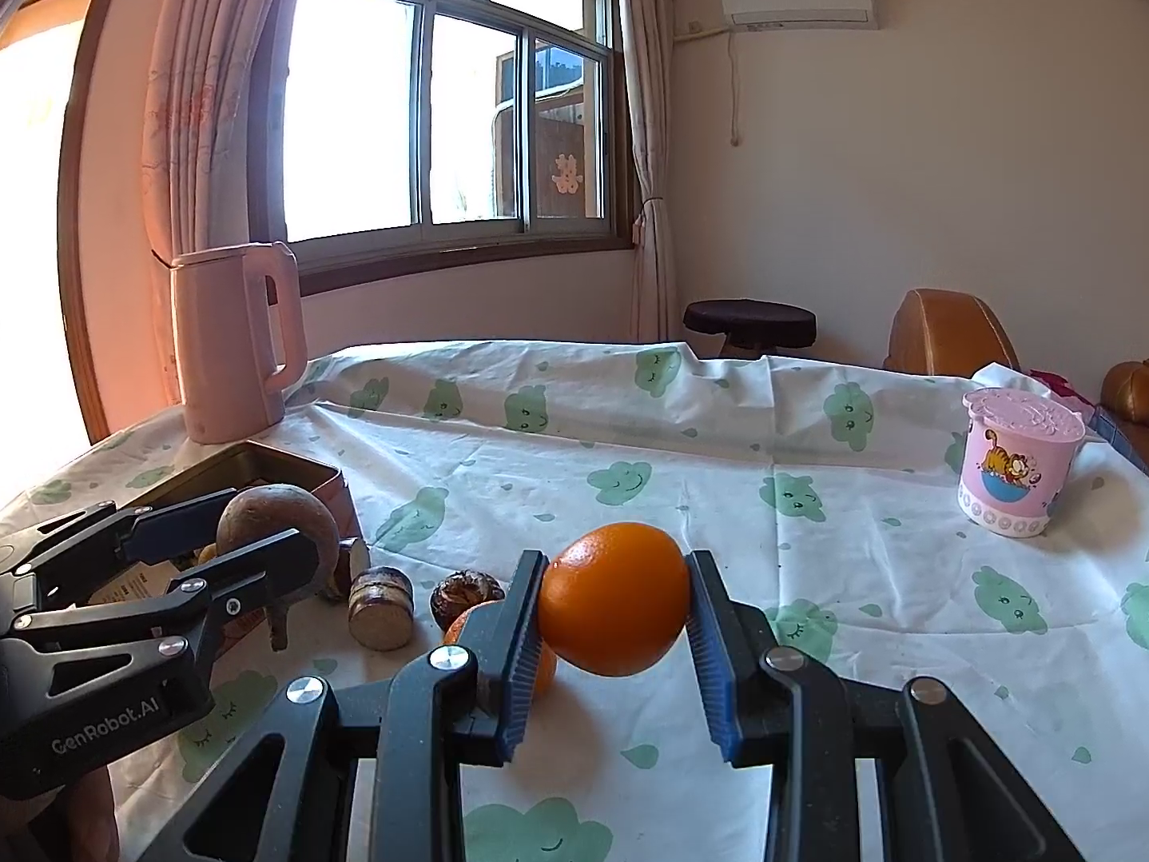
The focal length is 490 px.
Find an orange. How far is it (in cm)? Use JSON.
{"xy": [614, 599], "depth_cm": 9.5}
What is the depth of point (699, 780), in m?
0.14
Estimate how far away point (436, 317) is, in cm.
147.7
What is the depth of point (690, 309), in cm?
210.7
